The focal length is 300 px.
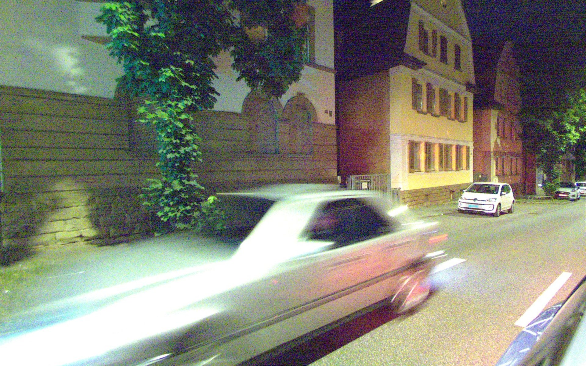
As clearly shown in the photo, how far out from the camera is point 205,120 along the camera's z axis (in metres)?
8.05

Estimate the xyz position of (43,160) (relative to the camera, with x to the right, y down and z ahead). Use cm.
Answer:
(-479, -36, 590)

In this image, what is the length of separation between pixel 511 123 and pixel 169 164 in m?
30.1

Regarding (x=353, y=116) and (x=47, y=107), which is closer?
(x=47, y=107)

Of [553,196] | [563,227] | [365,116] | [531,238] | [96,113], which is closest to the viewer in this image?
[96,113]

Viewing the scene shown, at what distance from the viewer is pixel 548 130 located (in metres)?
22.5

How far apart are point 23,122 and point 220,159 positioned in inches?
162

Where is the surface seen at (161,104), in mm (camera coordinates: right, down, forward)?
(-1983, -1123, 4704)

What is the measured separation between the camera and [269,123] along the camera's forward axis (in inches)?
379

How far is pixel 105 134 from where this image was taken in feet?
21.6

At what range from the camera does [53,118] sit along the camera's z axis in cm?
598

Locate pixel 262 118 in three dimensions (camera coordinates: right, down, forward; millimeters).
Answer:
(-828, -1824, 9450)

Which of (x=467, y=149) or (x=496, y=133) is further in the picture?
(x=496, y=133)

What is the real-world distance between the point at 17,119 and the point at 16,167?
0.86m

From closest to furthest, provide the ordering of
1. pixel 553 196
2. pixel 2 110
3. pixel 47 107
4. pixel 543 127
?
pixel 2 110 < pixel 47 107 < pixel 543 127 < pixel 553 196

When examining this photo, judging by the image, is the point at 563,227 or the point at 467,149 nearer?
the point at 563,227

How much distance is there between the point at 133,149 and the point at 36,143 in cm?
176

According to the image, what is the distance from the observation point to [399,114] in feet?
48.2

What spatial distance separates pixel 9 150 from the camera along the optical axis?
18.3ft

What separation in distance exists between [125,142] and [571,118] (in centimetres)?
2766

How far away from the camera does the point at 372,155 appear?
1594 centimetres

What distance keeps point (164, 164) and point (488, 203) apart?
13634 millimetres

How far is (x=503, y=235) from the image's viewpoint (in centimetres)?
856
